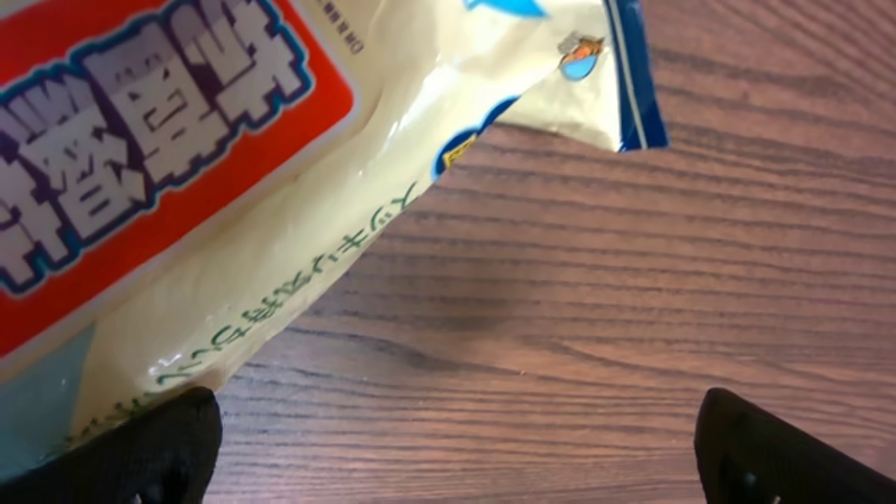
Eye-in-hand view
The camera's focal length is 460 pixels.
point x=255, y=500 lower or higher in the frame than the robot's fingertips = lower
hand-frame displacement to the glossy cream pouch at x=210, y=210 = left by 3.7 cm, up by 4.7 cm, back by 0.4 cm
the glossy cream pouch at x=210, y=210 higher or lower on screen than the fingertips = higher
